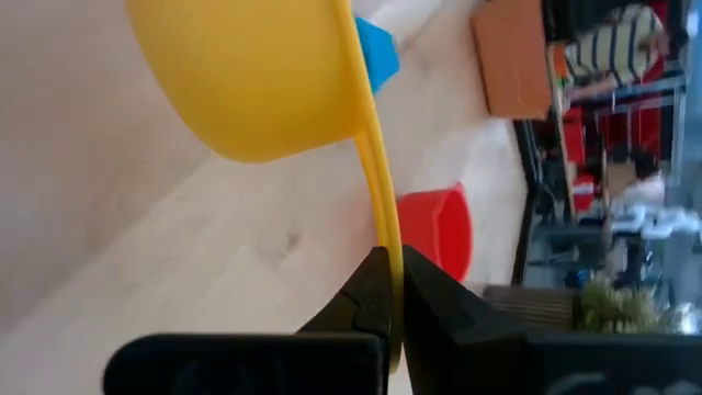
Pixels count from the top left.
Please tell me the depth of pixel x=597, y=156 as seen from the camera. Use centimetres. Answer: 310.7 centimetres
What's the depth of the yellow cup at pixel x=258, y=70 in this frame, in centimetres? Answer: 7.5 centimetres
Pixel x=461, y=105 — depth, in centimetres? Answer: 50.3 centimetres
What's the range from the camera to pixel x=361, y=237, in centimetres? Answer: 28.9 centimetres
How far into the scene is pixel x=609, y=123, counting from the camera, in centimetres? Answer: 321.3 centimetres
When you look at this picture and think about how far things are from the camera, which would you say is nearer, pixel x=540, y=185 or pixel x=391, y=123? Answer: pixel x=391, y=123
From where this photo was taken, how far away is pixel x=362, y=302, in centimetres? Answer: 6.9 centimetres
